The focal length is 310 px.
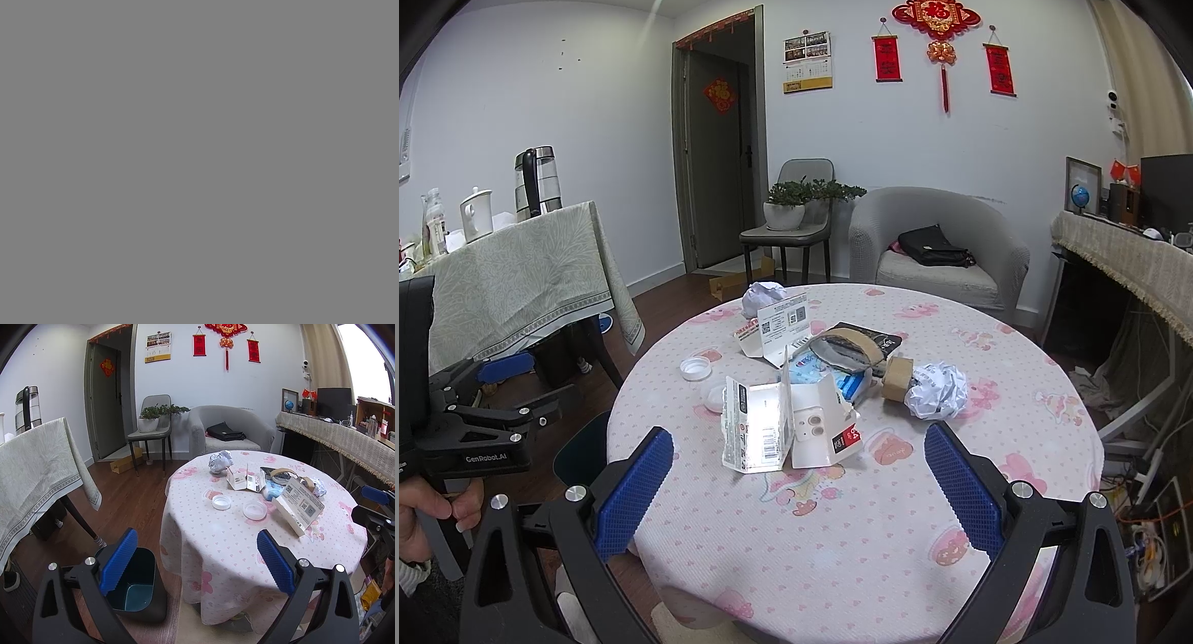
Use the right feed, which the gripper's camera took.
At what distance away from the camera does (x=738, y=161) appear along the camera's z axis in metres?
2.661

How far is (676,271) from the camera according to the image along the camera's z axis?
2450 mm

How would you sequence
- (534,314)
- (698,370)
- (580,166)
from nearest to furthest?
(698,370) < (534,314) < (580,166)

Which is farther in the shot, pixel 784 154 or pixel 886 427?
pixel 784 154

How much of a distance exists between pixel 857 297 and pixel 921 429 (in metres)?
0.279

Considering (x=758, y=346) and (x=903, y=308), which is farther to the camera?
(x=903, y=308)

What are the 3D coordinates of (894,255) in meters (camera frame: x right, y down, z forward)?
(0.429, -0.292, 1.304)

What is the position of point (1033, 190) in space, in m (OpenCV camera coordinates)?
(1.231, -0.704, 1.170)

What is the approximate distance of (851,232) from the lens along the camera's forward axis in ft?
3.517

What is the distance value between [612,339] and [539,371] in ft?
1.536

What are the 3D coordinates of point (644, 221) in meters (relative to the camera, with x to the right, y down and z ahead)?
(-1.131, -0.760, 2.062)

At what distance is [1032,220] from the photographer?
1.241 meters

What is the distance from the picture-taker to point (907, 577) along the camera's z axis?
4.61 inches

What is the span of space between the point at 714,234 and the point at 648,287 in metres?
0.788

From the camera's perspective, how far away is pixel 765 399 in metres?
0.237

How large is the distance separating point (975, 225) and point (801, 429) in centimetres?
137.6

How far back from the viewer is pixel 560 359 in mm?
1106

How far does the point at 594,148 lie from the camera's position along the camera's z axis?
59.95 inches

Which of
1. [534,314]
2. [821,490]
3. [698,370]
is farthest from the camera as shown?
[534,314]

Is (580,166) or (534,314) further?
(580,166)

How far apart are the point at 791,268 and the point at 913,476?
1923mm

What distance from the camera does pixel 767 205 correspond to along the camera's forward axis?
154.7 centimetres

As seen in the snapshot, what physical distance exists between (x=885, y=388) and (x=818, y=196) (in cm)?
147.8
